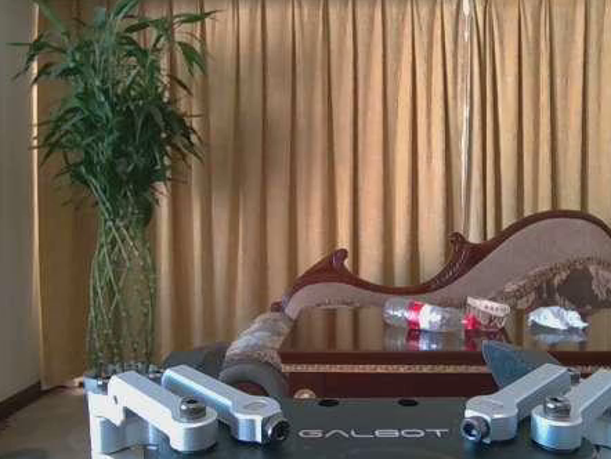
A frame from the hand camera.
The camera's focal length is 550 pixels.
1. Checking: how far is the tissue at (556, 320) from my camera right now? Round it.
4ft
2. Would the bottle at (427, 317) be more than 2.6ft from the camera in this shot?
A) Yes
B) No
A
3. i need the depth for the wrapper at (488, 308)
A) 4ft
B) 10ft
C) 6ft
A
4. Can you tell how far pixel (252, 40) is from the camera?
A) 10ft
B) 16ft
A
5. Measure the straight-line distance from pixel (252, 40) to the wrapper at (488, 308).
A) 4ft
B) 17ft
C) 8ft
C
